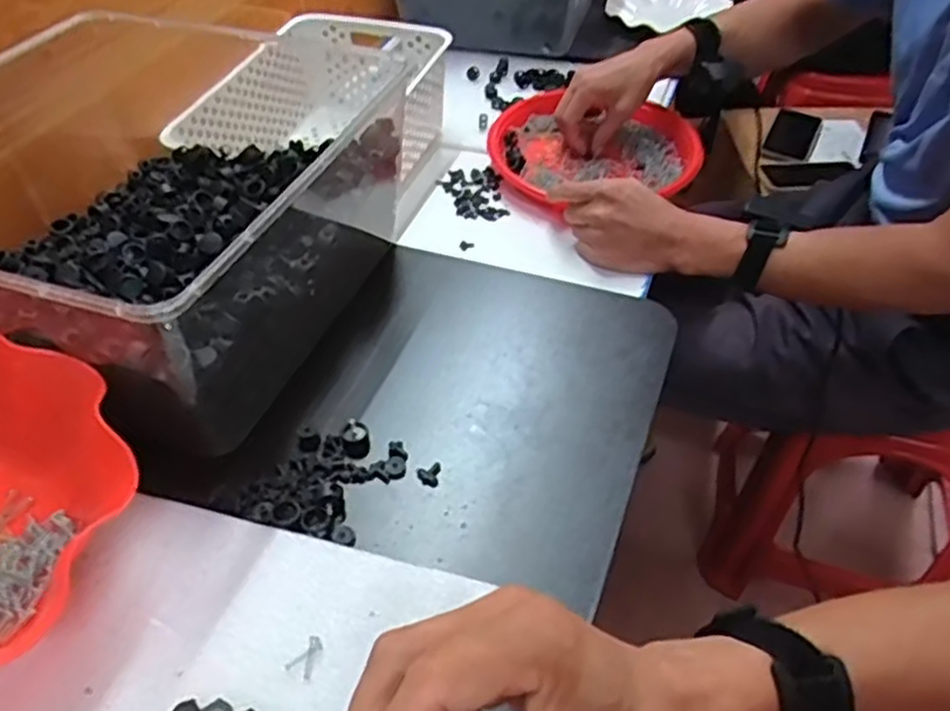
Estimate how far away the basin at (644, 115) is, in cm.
86.7
